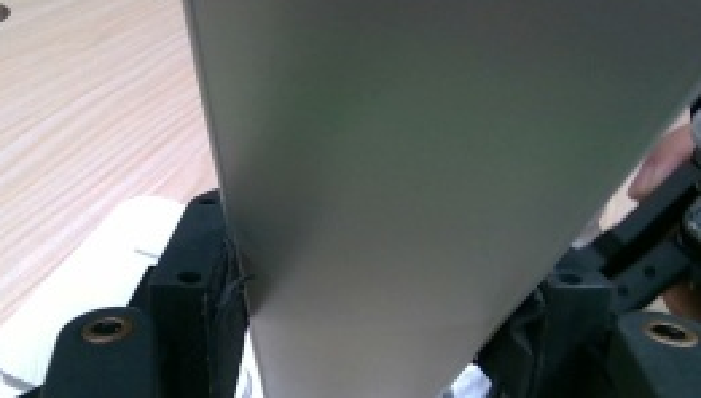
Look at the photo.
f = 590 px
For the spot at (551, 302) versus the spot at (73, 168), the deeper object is the spot at (73, 168).
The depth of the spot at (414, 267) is 7.8 cm.
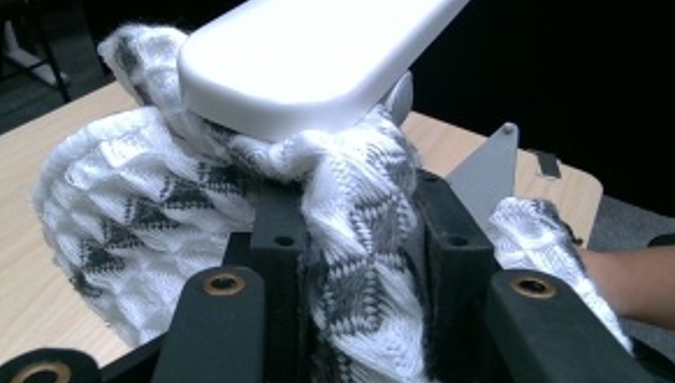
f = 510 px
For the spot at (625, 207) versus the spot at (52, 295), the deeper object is the spot at (625, 207).
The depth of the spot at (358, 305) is 8.2 cm.
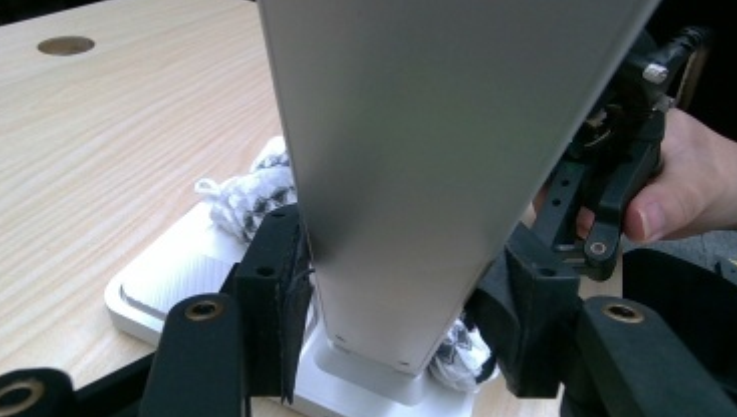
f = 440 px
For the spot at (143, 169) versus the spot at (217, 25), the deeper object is the spot at (217, 25).
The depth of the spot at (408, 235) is 7.7 cm.
